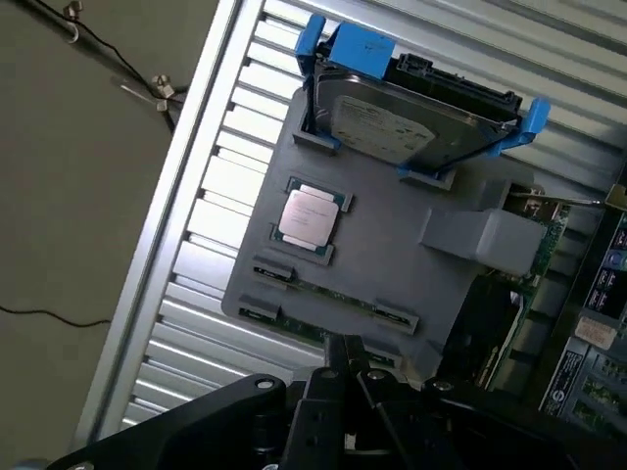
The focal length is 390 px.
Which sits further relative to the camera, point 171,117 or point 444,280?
point 171,117

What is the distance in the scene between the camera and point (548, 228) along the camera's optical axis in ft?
0.850

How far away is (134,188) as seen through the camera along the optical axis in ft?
3.867

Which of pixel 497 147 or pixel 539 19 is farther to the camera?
pixel 539 19

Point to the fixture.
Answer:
(392, 255)

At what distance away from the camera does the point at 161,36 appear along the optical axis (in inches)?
44.88

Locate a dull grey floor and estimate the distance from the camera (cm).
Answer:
(79, 196), 118.8 cm

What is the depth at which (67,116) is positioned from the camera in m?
1.169

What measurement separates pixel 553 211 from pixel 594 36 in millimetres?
192

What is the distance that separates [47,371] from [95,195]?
0.613m

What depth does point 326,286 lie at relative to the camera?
334 mm

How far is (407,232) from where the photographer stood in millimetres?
330

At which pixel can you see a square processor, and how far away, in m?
(311, 216), 0.316 m

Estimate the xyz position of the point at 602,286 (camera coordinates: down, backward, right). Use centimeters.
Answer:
(3.9, -31.3, 23.8)

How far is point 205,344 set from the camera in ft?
1.152

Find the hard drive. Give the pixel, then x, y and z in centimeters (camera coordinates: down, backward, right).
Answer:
[402, 117], at (-6.5, -20.5, 4.8)

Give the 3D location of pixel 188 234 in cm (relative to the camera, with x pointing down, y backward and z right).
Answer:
(-0.5, -34.6, -11.1)

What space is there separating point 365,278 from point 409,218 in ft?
0.207

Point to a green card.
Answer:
(534,258)

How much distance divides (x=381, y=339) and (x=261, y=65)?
0.261 metres

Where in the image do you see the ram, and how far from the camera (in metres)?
(338, 297), 0.328 metres

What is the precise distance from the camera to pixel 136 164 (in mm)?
1171

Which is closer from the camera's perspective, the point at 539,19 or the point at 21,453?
the point at 539,19
